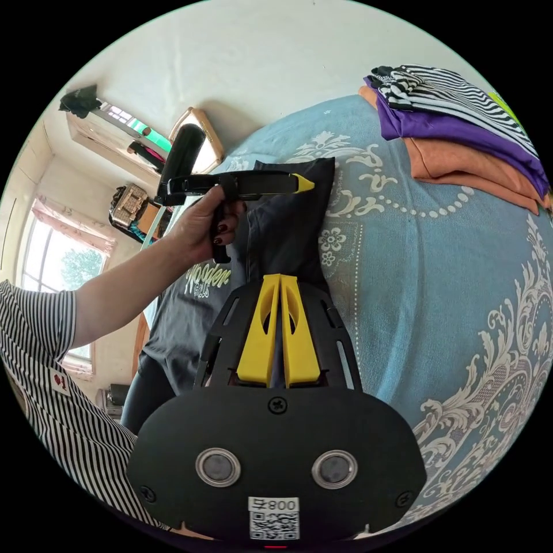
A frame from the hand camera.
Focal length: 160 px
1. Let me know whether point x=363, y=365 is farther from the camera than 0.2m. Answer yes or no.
No
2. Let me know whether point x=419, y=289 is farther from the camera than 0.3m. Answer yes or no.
No
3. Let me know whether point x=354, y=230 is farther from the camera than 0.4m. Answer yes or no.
No
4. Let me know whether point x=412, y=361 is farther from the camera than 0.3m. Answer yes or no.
No
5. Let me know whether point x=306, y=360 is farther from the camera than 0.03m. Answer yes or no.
Yes
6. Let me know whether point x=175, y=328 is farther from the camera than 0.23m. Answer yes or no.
Yes
